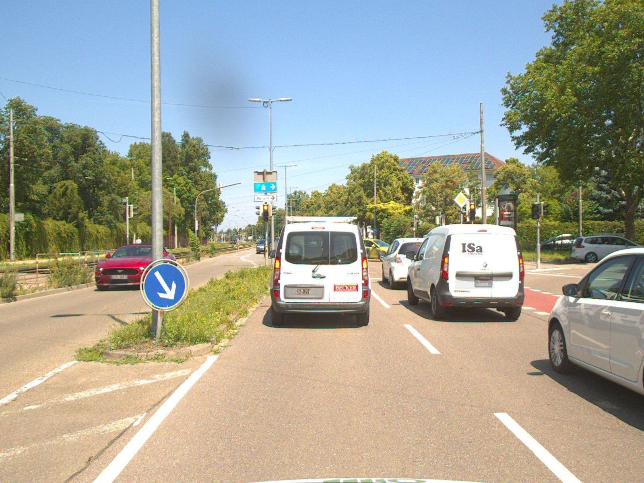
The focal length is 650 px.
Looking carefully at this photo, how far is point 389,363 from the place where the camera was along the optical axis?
798 cm

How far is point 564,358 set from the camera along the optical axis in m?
7.53

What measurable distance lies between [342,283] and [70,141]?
228ft

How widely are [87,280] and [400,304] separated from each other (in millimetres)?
12011

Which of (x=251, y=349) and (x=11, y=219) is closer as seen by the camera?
(x=251, y=349)

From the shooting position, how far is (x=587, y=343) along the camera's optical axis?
6843 millimetres

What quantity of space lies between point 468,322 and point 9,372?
766cm

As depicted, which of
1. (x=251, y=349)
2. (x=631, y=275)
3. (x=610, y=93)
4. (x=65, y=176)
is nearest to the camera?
(x=631, y=275)

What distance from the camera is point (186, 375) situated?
7.27m

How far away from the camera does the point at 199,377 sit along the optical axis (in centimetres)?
720

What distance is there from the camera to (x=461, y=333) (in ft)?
34.7

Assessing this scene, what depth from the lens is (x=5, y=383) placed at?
7.04m

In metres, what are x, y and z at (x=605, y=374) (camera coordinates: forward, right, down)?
(6.64, 2.92, 1.31)

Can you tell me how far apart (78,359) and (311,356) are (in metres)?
2.98

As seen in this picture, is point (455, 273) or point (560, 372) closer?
point (560, 372)

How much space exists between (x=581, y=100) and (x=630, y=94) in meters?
3.52

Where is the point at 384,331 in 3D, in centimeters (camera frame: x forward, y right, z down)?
(1072, 104, 142)

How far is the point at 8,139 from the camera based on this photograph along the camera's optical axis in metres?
51.2

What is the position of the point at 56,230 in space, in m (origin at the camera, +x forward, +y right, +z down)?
(57.03, -23.06, -0.89)

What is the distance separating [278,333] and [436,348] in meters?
2.88

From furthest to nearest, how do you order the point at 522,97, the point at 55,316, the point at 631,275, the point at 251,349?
the point at 522,97, the point at 55,316, the point at 251,349, the point at 631,275

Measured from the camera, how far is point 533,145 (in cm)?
4819
